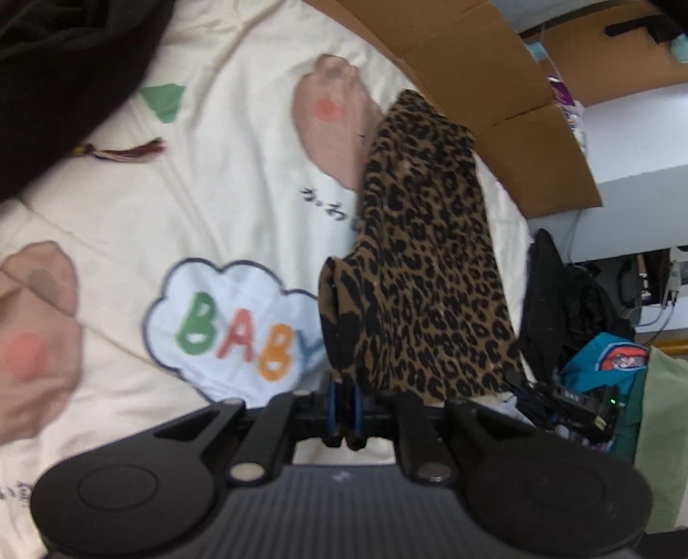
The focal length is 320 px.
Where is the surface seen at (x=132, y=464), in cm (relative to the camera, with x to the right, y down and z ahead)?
(-4.7, 3.5, 5.4)

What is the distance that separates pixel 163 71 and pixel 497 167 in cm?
57.9

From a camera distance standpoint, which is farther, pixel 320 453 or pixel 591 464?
pixel 320 453

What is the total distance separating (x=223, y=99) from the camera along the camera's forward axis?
0.764 ft

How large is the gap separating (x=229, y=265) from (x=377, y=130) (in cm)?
24.3

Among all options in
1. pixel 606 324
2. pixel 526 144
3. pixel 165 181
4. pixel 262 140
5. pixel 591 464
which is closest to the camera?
pixel 591 464

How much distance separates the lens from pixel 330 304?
14.0cm

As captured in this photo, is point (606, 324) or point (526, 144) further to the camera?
point (606, 324)

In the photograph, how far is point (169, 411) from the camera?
0.195 m

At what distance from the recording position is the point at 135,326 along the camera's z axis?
0.190 meters

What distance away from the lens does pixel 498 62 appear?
1.188ft

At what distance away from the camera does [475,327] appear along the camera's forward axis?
37.0 centimetres

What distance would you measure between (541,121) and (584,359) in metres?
0.527

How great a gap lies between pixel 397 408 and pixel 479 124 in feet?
1.963

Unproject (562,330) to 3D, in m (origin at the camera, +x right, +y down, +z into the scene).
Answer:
(0.522, 0.054, 0.607)

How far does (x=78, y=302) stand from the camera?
0.165 metres

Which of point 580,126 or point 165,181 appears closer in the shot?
point 165,181

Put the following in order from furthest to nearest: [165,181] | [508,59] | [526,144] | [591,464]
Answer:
[526,144]
[508,59]
[165,181]
[591,464]

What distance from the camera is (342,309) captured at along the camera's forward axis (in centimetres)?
14.1

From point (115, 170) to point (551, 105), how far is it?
0.607 meters

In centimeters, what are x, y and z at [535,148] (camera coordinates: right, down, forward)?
(36.4, -29.5, 45.3)

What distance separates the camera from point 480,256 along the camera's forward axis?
15.36 inches

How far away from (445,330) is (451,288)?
1.98 inches
